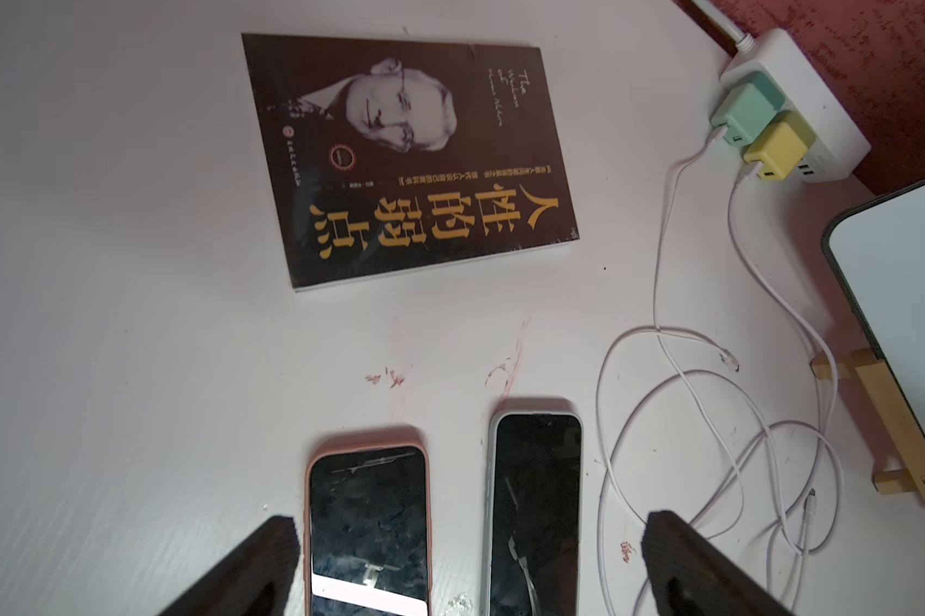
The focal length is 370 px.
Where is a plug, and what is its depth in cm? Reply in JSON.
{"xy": [782, 144], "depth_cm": 35.2}
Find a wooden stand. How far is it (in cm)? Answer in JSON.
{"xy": [891, 482], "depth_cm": 40.4}
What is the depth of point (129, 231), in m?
0.204
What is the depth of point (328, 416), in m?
0.232
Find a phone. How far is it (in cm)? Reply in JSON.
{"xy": [535, 441], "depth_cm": 27.2}
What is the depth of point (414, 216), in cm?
24.6
